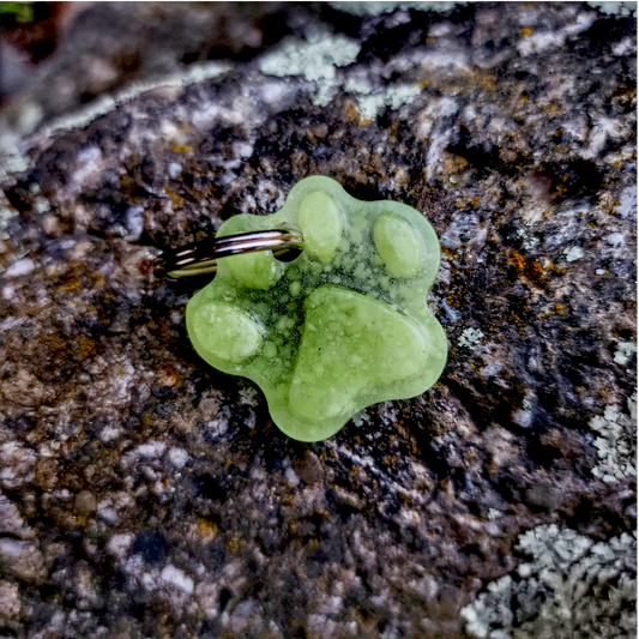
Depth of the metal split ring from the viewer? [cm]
About 7.8 centimeters from the camera.
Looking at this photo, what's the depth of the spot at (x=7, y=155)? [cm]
About 9.1 centimeters.
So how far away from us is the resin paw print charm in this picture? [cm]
Close to 8.2 centimeters.
